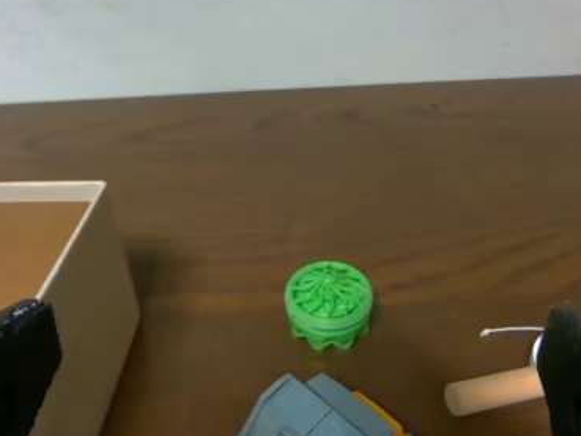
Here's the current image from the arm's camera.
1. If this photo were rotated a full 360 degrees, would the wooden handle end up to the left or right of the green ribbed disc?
right
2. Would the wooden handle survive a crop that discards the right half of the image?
no
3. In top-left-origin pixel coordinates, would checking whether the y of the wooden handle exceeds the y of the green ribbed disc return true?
yes
